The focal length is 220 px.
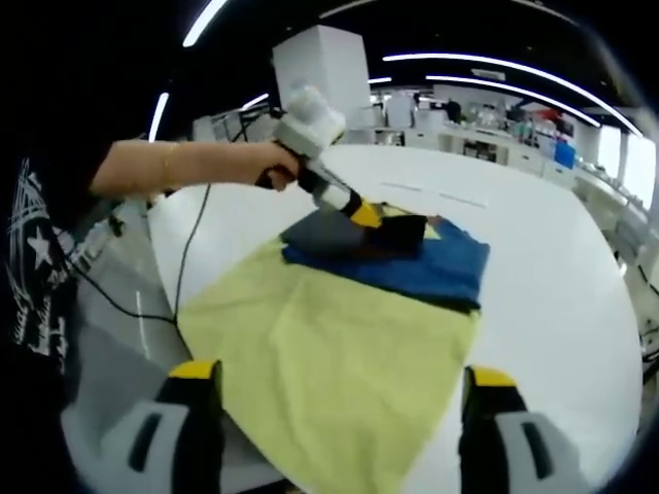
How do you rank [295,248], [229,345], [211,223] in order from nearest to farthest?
[229,345]
[295,248]
[211,223]

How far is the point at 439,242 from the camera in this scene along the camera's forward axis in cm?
31.8

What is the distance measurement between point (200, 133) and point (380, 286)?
5901 mm

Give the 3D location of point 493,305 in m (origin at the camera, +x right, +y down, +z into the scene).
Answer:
(0.190, 0.050, 0.215)

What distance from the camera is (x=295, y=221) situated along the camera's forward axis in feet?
1.469

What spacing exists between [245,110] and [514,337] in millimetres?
6100

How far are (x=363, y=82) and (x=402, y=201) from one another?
3.377 meters

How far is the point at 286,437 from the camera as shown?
0.142 m

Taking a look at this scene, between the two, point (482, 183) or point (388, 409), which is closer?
point (388, 409)

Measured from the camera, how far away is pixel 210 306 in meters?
0.284

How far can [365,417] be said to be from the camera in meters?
0.152

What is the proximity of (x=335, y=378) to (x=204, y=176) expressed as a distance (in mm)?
278

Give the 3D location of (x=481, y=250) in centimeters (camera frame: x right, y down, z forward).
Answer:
(21.9, -2.1, 28.2)

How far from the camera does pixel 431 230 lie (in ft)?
1.145

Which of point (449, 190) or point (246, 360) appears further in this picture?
point (449, 190)

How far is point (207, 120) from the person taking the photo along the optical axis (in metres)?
3.754

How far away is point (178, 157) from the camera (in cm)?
19.9

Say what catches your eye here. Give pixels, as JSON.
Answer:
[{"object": "cable", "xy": [179, 278]}]
